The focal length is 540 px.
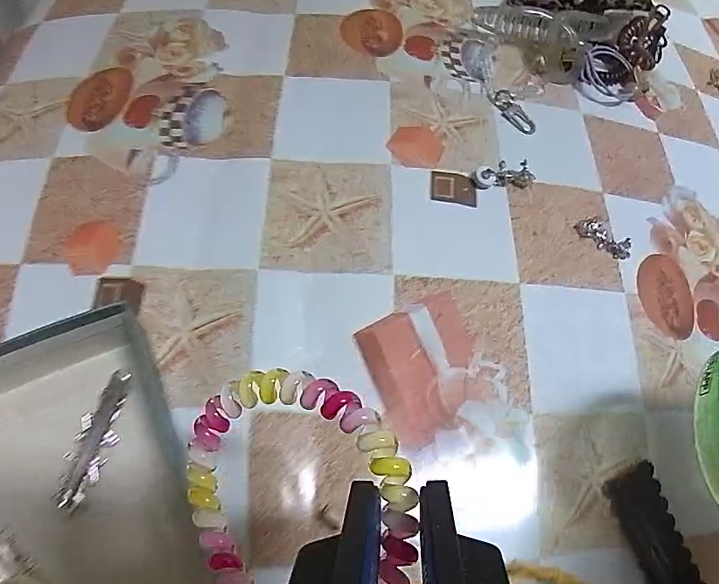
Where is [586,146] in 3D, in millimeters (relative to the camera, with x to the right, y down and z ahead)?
(139, -94, 308)

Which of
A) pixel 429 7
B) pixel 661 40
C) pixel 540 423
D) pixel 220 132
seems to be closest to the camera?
pixel 540 423

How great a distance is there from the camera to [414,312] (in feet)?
0.81

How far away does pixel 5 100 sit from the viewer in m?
0.27

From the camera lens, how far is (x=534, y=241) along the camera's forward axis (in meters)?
0.27

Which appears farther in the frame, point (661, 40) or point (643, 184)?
point (661, 40)

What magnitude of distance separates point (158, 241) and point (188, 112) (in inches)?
3.33

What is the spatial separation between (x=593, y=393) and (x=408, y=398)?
3.65 inches

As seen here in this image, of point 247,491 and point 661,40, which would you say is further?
point 661,40

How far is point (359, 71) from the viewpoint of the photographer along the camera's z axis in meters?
0.31

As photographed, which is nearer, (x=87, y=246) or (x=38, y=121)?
(x=87, y=246)

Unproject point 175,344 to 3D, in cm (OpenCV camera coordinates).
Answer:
(-8.2, 2.2, 22.8)

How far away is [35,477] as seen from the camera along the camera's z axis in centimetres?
19.0

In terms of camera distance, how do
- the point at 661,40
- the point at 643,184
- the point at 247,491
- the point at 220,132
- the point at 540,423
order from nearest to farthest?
the point at 247,491 < the point at 540,423 < the point at 220,132 < the point at 643,184 < the point at 661,40

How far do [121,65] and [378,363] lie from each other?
0.798ft

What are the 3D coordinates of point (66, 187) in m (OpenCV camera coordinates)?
(-0.155, -0.059, 0.253)

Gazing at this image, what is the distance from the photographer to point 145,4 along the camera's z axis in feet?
1.05

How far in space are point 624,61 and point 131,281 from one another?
353mm

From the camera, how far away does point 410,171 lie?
0.921 feet

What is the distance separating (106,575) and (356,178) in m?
0.22

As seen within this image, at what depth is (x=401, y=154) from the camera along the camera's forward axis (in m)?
0.28

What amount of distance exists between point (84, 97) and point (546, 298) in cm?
28.7

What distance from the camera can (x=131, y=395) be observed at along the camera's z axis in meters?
0.21
